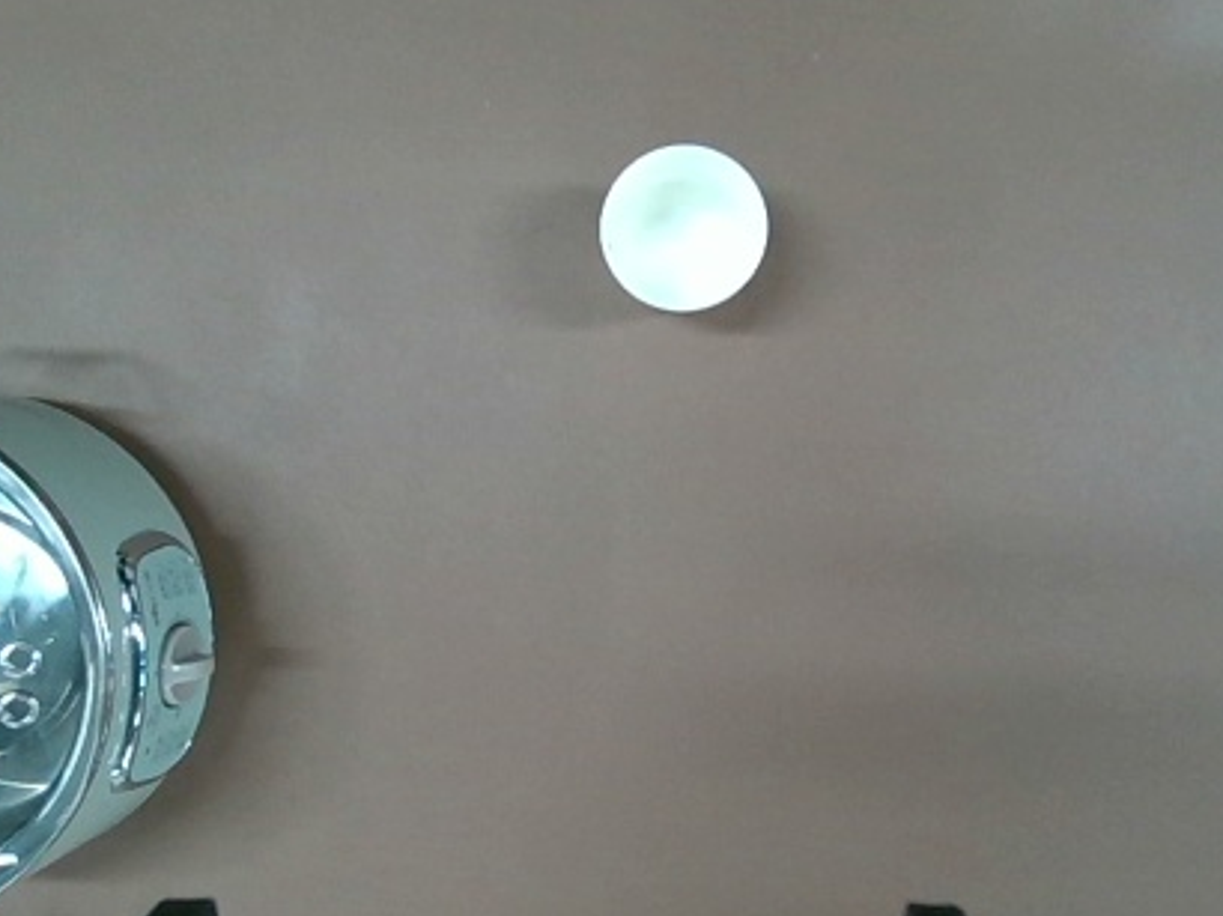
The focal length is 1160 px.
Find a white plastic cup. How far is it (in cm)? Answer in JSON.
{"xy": [687, 219], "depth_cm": 57.7}
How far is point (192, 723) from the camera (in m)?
0.584
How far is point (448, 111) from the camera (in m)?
0.617
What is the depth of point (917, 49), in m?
0.613
